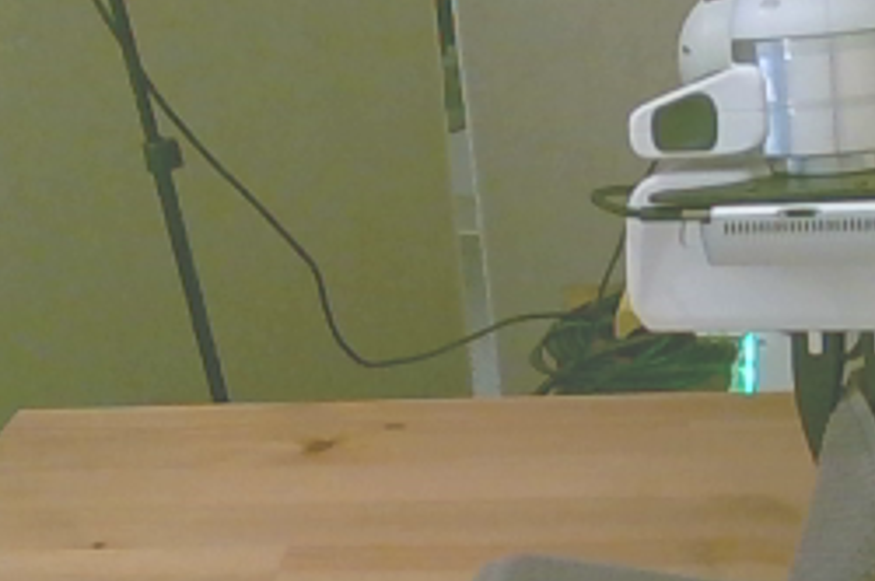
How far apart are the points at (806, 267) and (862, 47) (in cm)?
9.9
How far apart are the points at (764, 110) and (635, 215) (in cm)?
8.2
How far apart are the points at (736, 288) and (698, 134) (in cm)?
7.1
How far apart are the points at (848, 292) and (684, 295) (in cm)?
7.5
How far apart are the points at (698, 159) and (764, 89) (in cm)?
4.4
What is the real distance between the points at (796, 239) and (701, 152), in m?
0.056
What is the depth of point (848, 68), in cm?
53.5
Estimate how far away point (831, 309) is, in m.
0.599
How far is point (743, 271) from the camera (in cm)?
60.8
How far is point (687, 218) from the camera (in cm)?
61.1
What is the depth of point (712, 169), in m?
0.586
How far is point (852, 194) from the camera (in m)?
0.565
